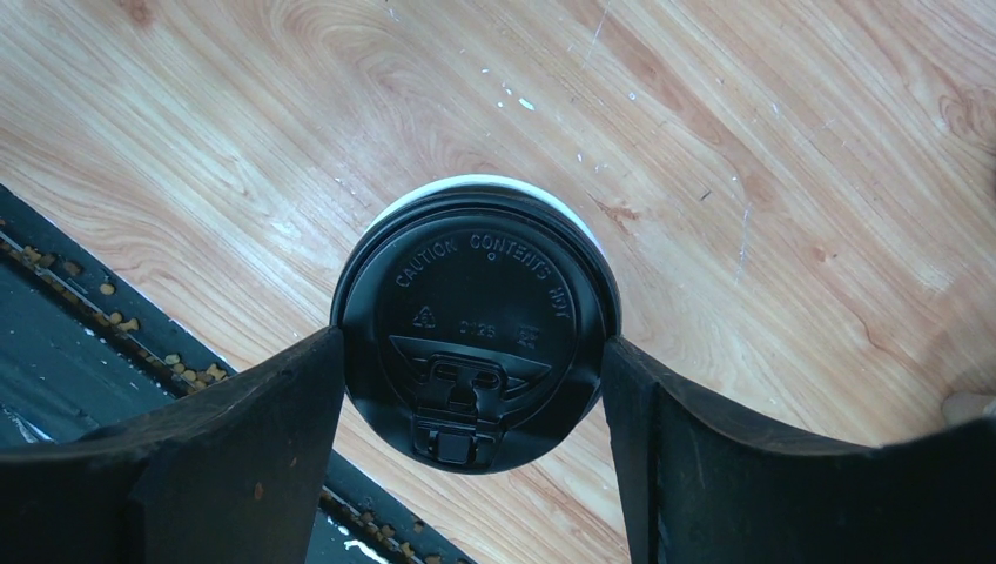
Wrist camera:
By how much should the gripper move forward to bring its tips level with the round black lid at (475, 304)? Give it in m. Format: JSON
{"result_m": 0.006}
